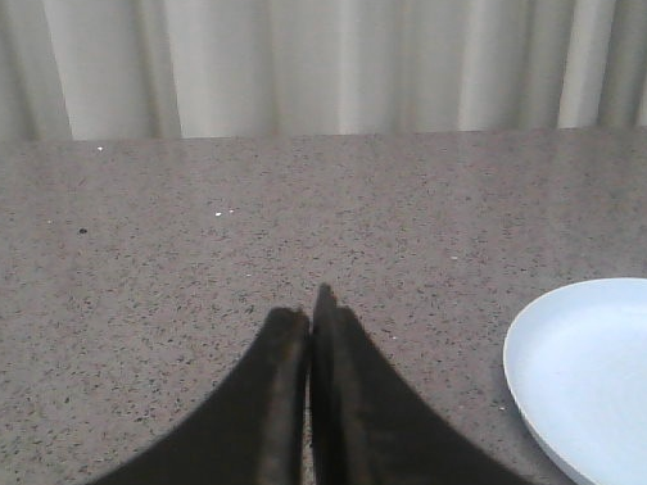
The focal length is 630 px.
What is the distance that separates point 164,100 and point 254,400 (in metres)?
0.678

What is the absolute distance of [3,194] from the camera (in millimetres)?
601

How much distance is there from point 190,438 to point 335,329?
1.48 inches

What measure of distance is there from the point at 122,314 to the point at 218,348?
0.080 m

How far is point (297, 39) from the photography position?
2.212 ft

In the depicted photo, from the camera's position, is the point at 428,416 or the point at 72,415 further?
the point at 72,415

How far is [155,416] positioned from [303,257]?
0.573 feet

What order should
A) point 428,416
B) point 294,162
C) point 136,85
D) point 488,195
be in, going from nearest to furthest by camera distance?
point 428,416 < point 488,195 < point 294,162 < point 136,85

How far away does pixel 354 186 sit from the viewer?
0.588 metres

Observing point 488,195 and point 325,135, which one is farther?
point 325,135

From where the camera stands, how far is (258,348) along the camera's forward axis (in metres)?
0.102

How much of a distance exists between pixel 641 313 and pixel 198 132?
1.620 ft

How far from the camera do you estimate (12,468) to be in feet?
1.065

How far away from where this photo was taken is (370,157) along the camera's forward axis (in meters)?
0.646

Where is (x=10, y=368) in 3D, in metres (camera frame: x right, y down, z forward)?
(-0.191, 0.077, 0.390)

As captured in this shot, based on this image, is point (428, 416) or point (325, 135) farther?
point (325, 135)

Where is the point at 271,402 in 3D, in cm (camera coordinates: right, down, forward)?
(-0.7, 2.1, 8.3)

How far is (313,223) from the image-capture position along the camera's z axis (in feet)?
1.735

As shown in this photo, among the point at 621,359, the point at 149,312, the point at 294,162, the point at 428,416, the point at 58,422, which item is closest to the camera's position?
the point at 428,416

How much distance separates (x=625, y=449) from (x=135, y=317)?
300 mm

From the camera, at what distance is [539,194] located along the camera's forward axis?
559mm

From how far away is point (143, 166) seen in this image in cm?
64.9

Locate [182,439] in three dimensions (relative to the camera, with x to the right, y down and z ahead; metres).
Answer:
(-0.016, 0.023, 0.074)
